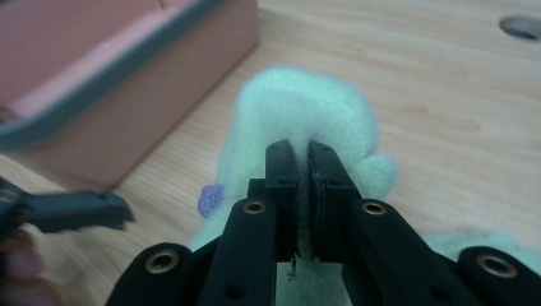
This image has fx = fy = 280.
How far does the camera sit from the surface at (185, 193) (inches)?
About 8.4 inches

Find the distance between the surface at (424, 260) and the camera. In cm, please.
About 5.2 centimeters

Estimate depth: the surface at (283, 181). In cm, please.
About 7.7 centimeters

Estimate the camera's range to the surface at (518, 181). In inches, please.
About 7.7 inches

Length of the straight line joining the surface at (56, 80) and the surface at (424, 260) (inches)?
About 15.0 inches

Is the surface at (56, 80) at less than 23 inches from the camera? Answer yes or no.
Yes

